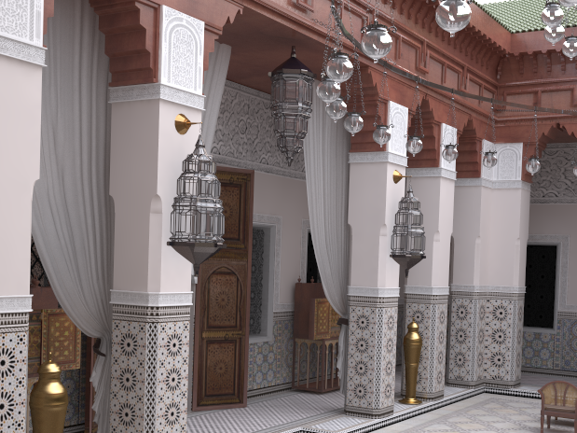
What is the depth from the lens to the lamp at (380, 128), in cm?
358.1
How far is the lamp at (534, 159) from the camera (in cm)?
446.2
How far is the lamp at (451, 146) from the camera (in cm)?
409.4
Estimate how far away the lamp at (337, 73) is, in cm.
299.5
